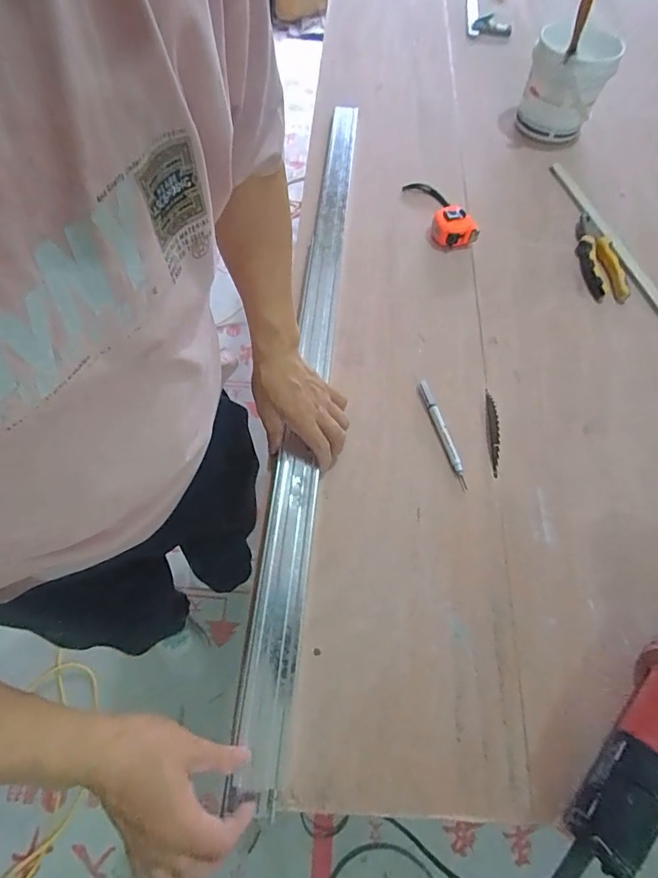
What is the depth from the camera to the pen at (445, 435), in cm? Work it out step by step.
Opposite edges: (420, 381), (466, 489)
Actual size parallel to the image plane ~ 15.9 cm
Apparent size = sqrt((466 - 420)**2 + (489 - 381)**2) = 117 px
Focal length ~ 440 px
Depth = focal length * actual size / apparent size = 440 * 15.9 / 117 = 59.8 cm
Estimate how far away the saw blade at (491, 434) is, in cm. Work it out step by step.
Opposite edges: (491, 395), (495, 478)
Actual size parallel to the image plane ~ 11.5 cm
Apparent size = sqrt((495 - 491)**2 + (478 - 395)**2) = 83 px
Depth = focal length * actual size / apparent size = 440 * 11.5 / 83 = 61.0 cm
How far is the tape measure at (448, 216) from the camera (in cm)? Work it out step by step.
Opposite edges: (424, 183), (463, 248)
Actual size parallel to the image plane ~ 13.9 cm
Apparent size = sqrt((463 - 424)**2 + (248 - 183)**2) = 76 px
Depth = focal length * actual size / apparent size = 440 * 13.9 / 76 = 80.5 cm
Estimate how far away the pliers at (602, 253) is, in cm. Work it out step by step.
Opposite edges: (582, 214), (619, 303)
Actual size parallel to the image plane ~ 16.9 cm
Apparent size = sqrt((619 - 582)**2 + (303 - 214)**2) = 96 px
Depth = focal length * actual size / apparent size = 440 * 16.9 / 96 = 77.5 cm
